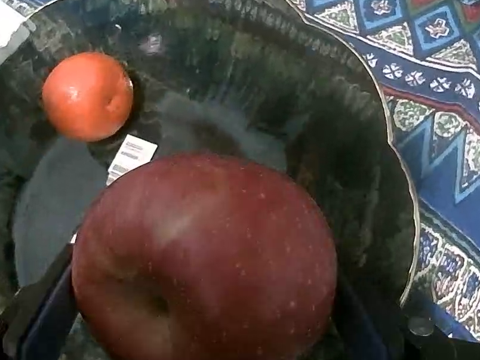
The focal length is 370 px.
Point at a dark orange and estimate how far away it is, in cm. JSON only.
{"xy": [88, 92], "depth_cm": 17.1}
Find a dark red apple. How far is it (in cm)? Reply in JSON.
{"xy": [204, 259], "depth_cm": 6.9}
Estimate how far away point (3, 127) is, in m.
0.216
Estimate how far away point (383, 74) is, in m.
0.171
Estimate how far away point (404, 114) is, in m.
0.155
